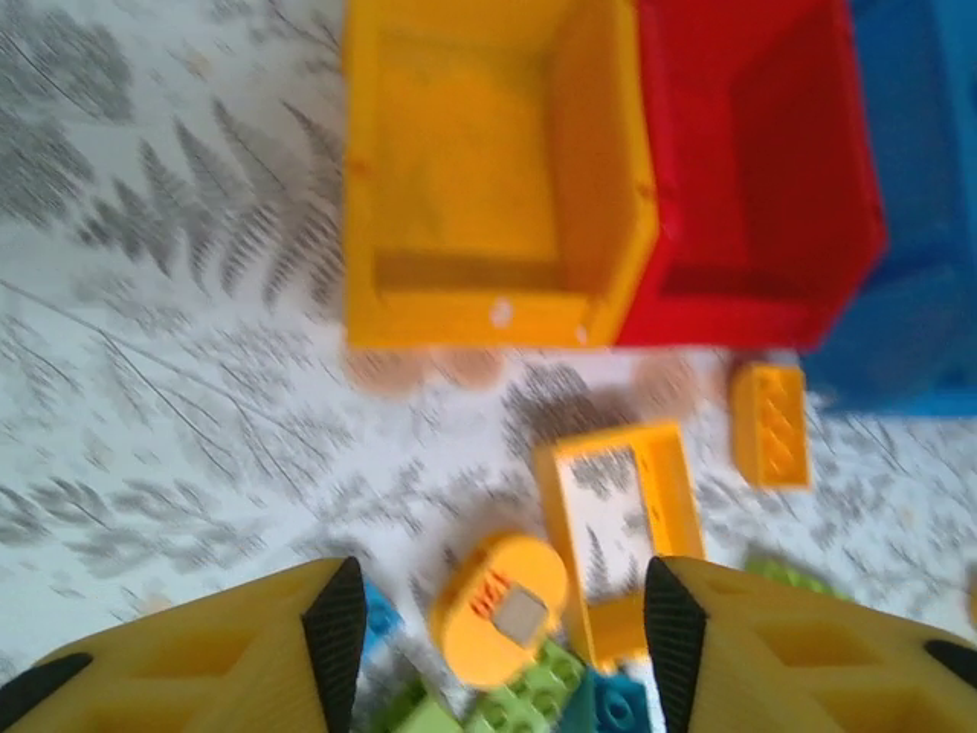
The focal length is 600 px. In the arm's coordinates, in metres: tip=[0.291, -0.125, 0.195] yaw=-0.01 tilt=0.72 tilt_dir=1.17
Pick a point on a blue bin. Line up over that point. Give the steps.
Blue bin: pixel (901, 351)
Going straight down, the gripper lands at: (374, 524)
Gap right in the image ≈ 0.237 m
Gap up in the image ≈ 0.077 m
Image right, in the arm's axes = (cos(yaw), sin(yaw)) = (cos(-0.01), sin(-0.01)) = (1.000, -0.010)
Image up, in the arm's axes = (-sin(yaw), cos(yaw)) = (0.010, 1.000)
Move = gap right · image right + gap up · image up = 0.237 · (1.000, -0.010) + 0.077 · (0.010, 1.000) = (0.238, 0.075) m
New position = tip + move = (0.291, -0.125) + (0.238, 0.075) = (0.529, -0.050) m
Length of the move = √(0.238² + 0.075²) = 0.250 m
Lined up before moving (within 0.02 m)? 0.250 ≥ 0.02, so no
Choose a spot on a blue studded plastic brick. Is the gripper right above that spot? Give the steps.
Blue studded plastic brick: pixel (608, 703)
Going straight down, the gripper lands at: (374, 524)
Gap right in the image ≈ 0.102 m
Gap up in the image ≈ -0.079 m
Image right, in the arm's axes = (cos(yaw), sin(yaw)) = (cos(-0.01), sin(-0.01)) = (1.000, -0.010)
Image up, in the arm's axes = (-sin(yaw), cos(yaw)) = (0.010, 1.000)
Move = gap right · image right + gap up · image up = 0.102 · (1.000, -0.010) + (-0.079) · (0.010, 1.000) = (0.101, -0.080) m
New position = tip + move = (0.291, -0.125) + (0.101, -0.080) = (0.392, -0.205) m
Length of the move = √(0.101² + (-0.080)²) = 0.129 m
Lined up (within 0.02 m)? 0.129 ≥ 0.02, so no
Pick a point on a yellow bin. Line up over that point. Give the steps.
Yellow bin: pixel (499, 225)
Going straight down, the gripper lands at: (374, 524)
Gap right in the image ≈ 0.058 m
Gap up in the image ≈ 0.147 m
Image right, in the arm's axes = (cos(yaw), sin(yaw)) = (cos(-0.01), sin(-0.01)) = (1.000, -0.010)
Image up, in the arm's axes = (-sin(yaw), cos(yaw)) = (0.010, 1.000)
Move = gap right · image right + gap up · image up = 0.058 · (1.000, -0.010) + 0.147 · (0.010, 1.000) = (0.059, 0.146) m
New position = tip + move = (0.291, -0.125) + (0.059, 0.146) = (0.350, 0.021) m
Length of the move = √(0.059² + 0.146²) = 0.157 m
Lined up before moving (within 0.02 m)? 0.157 ≥ 0.02, so no
